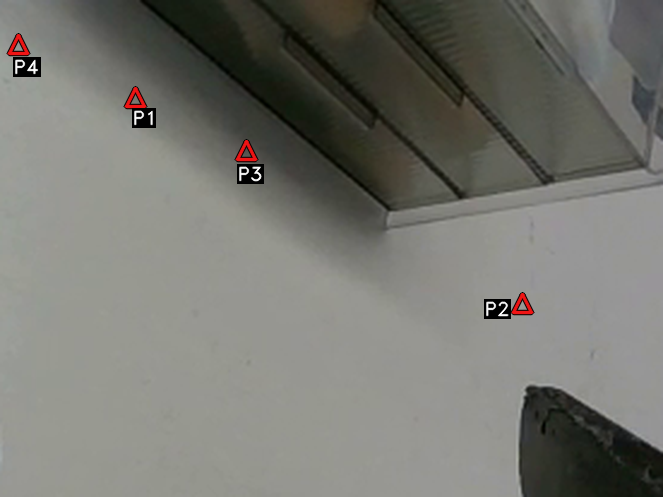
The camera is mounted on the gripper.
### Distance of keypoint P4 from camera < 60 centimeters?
Yes.

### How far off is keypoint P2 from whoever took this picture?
About 67.4 centimeters.

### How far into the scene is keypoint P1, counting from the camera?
About 42.6 centimeters.

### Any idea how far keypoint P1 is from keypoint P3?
About 7.1 centimeters.

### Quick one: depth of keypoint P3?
About 47.7 centimeters.

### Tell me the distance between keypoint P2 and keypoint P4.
About 41.1 centimeters.

